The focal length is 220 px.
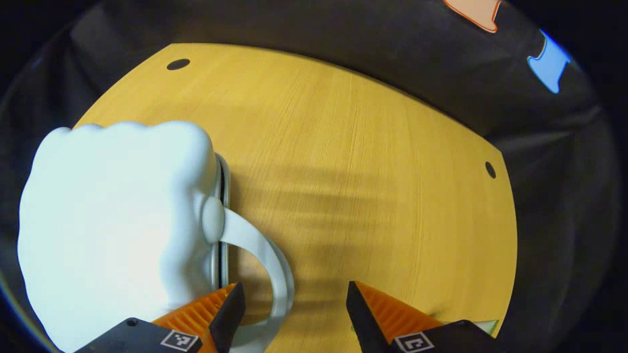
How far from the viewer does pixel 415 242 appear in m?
0.279

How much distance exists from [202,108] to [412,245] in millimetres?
406

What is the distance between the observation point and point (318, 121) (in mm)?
339

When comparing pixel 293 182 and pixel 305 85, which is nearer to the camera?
pixel 293 182

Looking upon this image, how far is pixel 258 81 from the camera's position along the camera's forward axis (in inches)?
14.23

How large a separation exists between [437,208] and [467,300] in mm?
202

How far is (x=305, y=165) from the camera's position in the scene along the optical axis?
0.959 feet

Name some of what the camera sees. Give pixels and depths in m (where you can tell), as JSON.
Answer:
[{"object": "pale blue suitcase", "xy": [112, 224]}, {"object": "yellow wooden table", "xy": [367, 177], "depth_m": 0.311}]

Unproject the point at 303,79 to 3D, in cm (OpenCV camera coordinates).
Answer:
(-1.7, -22.1, 39.1)

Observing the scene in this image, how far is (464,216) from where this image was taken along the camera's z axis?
12.75 inches

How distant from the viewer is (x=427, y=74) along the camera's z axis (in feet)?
1.326

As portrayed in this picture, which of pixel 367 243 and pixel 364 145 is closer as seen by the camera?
pixel 367 243

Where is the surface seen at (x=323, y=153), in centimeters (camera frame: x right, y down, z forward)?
(1.4, -3.8, 31.0)

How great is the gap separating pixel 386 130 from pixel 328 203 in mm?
203

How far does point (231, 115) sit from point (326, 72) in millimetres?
245

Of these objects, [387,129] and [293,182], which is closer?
[293,182]

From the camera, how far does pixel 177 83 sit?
0.327 metres

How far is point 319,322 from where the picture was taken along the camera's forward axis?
192mm
